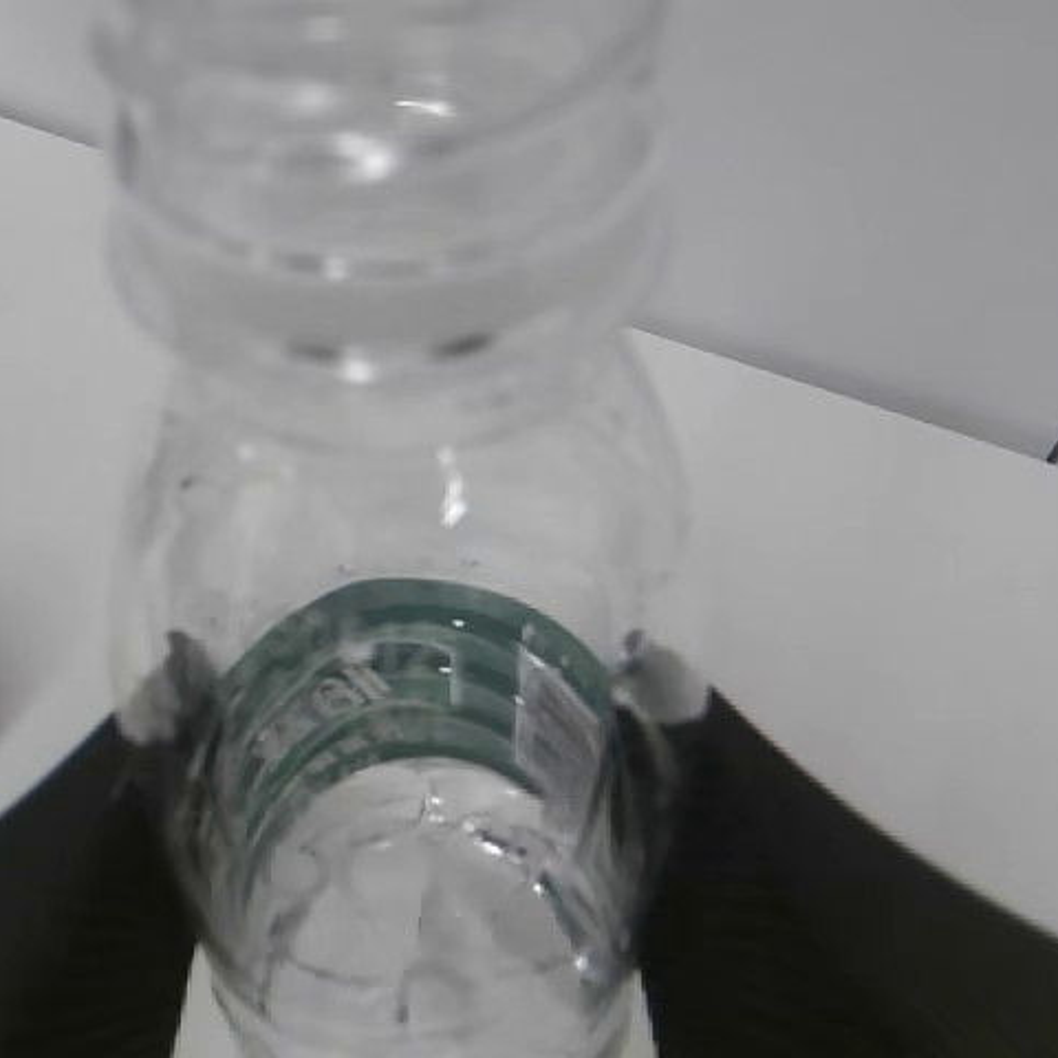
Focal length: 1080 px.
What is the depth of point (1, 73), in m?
0.572
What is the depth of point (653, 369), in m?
0.448
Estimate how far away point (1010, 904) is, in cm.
31.2
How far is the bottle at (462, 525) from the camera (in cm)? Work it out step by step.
Real span: about 20.7 cm
Opposite edges: (127, 535), (686, 519)
Span in pixels = sqrt((686 - 127)^2 + (535 - 519)^2) = 559 px
Distance from the camera = focal length * real span / span in pixels = 1080 * 20.7 / 559 = 40.0 cm
